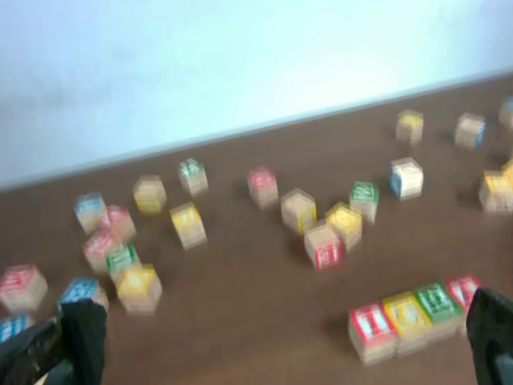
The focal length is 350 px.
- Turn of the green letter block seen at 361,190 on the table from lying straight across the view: 76°
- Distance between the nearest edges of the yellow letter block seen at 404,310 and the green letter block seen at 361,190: 11.3 centimetres
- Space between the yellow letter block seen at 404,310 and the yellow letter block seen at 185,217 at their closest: 22.2 centimetres
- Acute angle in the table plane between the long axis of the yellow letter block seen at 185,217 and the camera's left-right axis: 67°
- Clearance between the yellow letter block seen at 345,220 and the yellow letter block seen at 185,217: 15.0 centimetres
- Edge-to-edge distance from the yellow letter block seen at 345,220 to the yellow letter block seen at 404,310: 7.4 centimetres
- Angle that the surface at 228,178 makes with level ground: 0°
